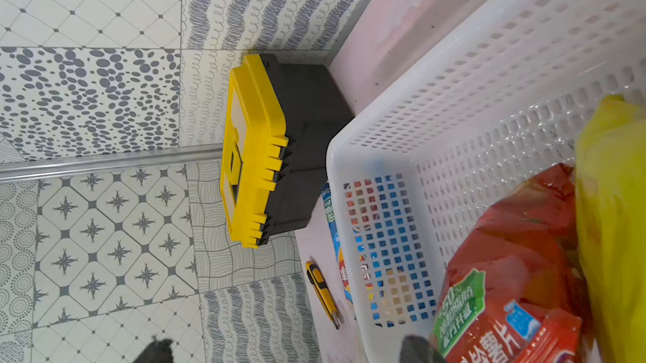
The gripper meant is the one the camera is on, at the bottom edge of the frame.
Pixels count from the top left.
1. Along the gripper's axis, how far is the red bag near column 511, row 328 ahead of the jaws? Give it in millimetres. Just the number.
43
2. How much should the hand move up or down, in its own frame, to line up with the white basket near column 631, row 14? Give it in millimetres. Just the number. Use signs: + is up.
69
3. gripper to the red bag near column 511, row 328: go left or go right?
right
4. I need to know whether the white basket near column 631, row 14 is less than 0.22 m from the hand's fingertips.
nope
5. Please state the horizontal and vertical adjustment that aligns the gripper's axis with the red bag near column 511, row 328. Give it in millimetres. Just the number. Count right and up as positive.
(100, -42)
